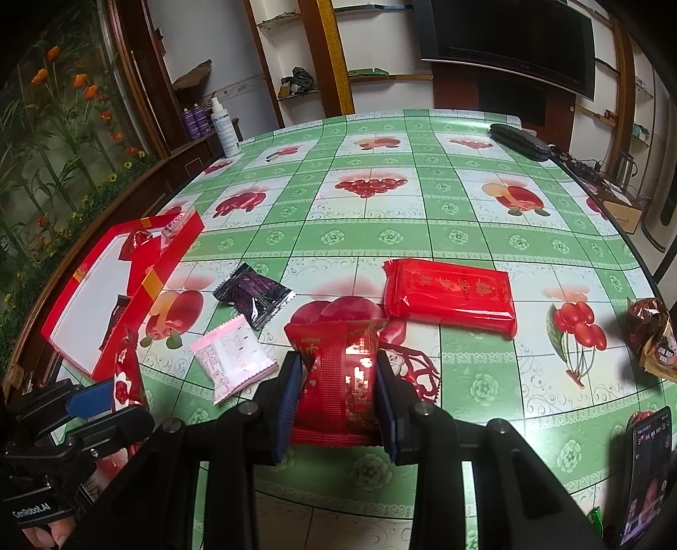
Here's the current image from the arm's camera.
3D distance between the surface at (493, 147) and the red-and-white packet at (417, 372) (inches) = 19.2
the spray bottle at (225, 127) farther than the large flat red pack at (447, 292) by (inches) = 13.4
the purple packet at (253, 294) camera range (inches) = 8.3
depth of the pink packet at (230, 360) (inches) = 6.7
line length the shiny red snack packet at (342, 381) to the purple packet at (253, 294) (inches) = 5.3
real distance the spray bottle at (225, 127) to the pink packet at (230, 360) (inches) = 24.0
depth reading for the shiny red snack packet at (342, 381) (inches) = 3.9
